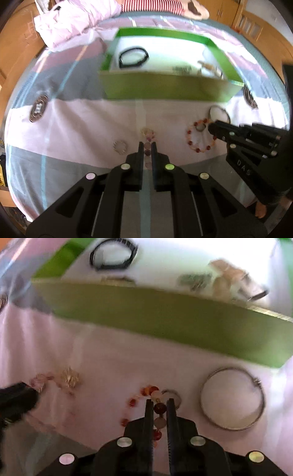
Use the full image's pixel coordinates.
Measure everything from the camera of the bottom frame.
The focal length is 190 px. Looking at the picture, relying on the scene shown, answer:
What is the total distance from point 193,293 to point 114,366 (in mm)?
107

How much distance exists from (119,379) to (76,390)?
1.91 inches

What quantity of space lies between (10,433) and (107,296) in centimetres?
19.6

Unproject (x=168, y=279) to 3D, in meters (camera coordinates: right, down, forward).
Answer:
(0.028, -0.100, 0.229)

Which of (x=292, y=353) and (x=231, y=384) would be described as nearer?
(x=292, y=353)

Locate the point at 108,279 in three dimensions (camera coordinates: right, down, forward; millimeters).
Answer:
(-55, -109, 249)

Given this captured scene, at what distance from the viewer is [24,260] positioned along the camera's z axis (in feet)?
1.218

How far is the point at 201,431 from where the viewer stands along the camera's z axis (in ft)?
0.478

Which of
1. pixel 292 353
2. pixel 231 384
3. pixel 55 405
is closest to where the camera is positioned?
pixel 292 353

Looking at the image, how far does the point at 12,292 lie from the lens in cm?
30.4

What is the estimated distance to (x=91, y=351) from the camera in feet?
0.659

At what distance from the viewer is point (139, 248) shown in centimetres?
27.6

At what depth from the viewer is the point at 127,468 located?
0.223 feet

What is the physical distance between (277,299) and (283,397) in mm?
124

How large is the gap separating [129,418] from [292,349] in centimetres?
15.2

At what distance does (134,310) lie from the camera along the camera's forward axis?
0.161 m

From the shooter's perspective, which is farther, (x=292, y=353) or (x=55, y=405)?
(x=55, y=405)

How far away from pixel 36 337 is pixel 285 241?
0.354 m

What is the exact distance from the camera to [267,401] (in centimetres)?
14.3

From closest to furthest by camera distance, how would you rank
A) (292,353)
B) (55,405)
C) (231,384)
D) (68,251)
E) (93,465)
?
(93,465)
(292,353)
(231,384)
(55,405)
(68,251)

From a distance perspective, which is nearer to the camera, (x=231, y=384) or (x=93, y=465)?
(x=93, y=465)

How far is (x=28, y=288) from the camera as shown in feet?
0.966

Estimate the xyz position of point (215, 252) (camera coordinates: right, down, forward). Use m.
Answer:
(0.102, -0.160, 0.243)
